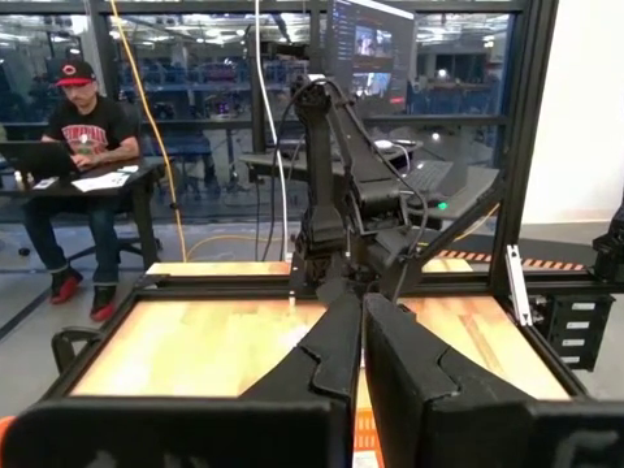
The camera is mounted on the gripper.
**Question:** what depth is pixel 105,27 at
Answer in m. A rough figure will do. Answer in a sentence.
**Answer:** It's 3.1 m away.

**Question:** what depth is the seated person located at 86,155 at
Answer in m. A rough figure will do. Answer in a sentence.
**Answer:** It's 2.1 m away.

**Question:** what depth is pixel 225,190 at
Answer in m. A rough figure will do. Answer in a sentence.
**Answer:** It's 3.6 m away.

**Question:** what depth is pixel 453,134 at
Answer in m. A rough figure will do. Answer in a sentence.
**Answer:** It's 3.5 m away.

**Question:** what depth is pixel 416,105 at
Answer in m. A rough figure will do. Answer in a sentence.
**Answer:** It's 3.5 m away.

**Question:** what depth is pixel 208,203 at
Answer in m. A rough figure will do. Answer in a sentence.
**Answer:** It's 3.7 m away.

